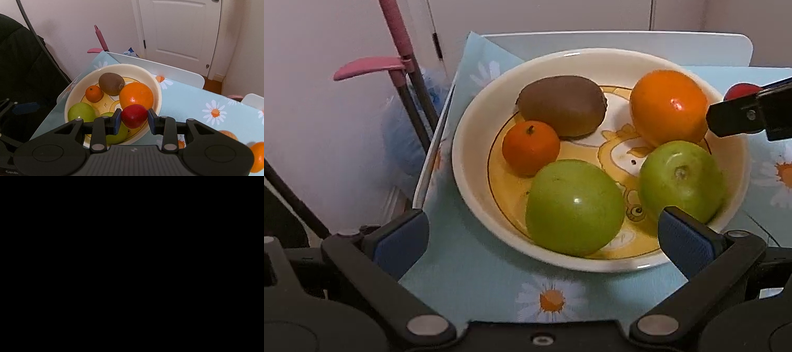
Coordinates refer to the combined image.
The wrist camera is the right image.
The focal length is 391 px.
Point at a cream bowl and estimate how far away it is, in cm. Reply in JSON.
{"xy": [470, 139], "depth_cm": 26.9}
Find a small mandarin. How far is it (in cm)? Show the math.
Location: (530, 148)
Opposite edges: (506, 163), (552, 129)
Apparent size = sqrt((552 - 506)^2 + (163 - 129)^2) = 57 px
True size ≈ 3.9 cm
Distance = focal length * true size / apparent size = 391 * 3.9 / 57 = 26.8 cm
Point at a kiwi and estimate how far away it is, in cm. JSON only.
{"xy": [562, 105], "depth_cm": 27.7}
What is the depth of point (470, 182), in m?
0.236
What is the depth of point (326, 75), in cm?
80.1
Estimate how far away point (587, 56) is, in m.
0.326
